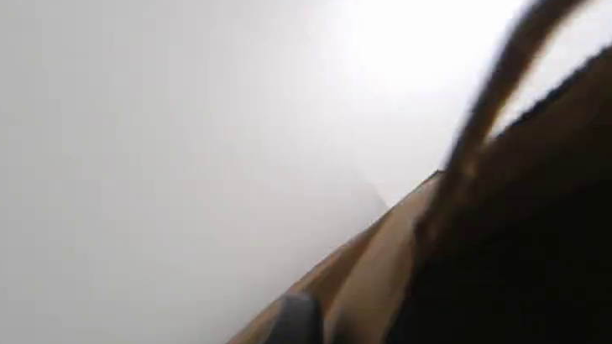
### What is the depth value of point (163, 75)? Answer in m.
Point (163, 75) sits about 0.370 m away.

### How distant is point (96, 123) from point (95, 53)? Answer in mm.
Around 36 mm.

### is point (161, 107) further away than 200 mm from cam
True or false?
True

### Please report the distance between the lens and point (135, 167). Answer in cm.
Depth: 34.9 cm.

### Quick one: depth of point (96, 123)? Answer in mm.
The camera is 349 mm from point (96, 123).

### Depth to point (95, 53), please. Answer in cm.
Approximately 36.0 cm.

